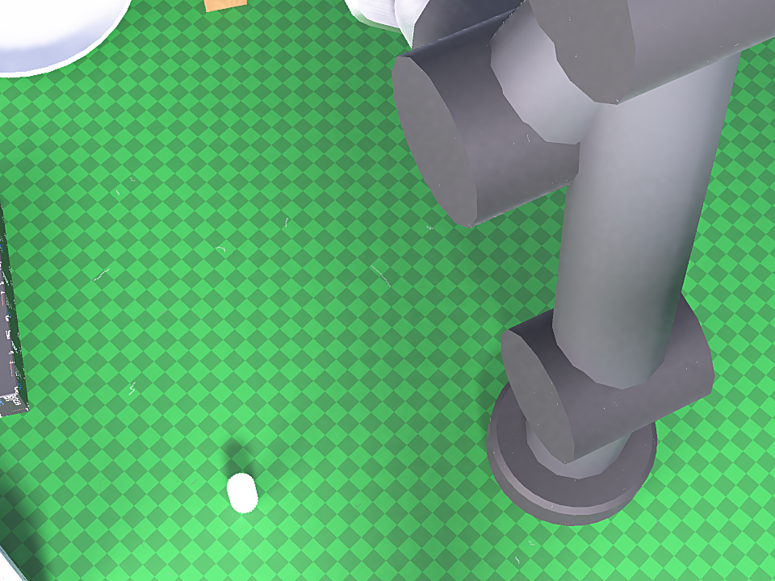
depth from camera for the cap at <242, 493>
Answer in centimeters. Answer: 87
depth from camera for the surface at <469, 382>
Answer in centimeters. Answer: 94
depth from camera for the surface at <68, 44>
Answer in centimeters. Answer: 104
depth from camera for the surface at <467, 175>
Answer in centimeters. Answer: 59
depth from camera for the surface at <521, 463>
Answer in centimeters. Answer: 88
